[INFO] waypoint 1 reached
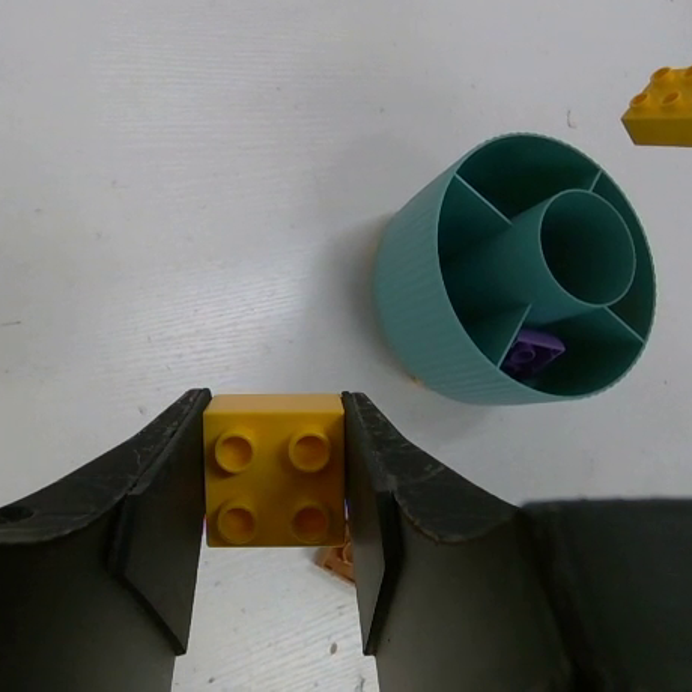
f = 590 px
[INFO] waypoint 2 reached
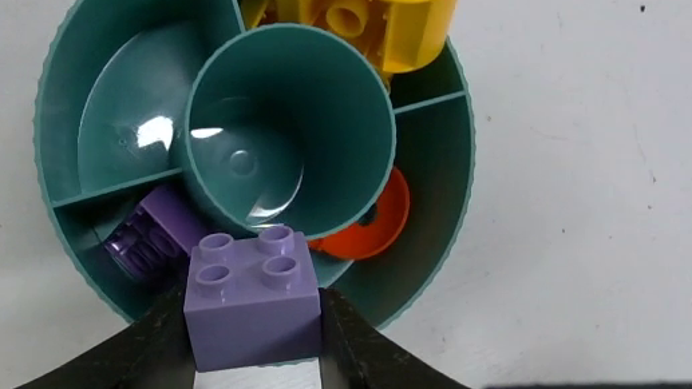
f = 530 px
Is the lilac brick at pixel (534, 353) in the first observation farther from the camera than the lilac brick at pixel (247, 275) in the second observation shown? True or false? True
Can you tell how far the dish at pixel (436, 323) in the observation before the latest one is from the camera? 303 mm
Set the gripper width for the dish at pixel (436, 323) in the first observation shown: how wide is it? 164 mm
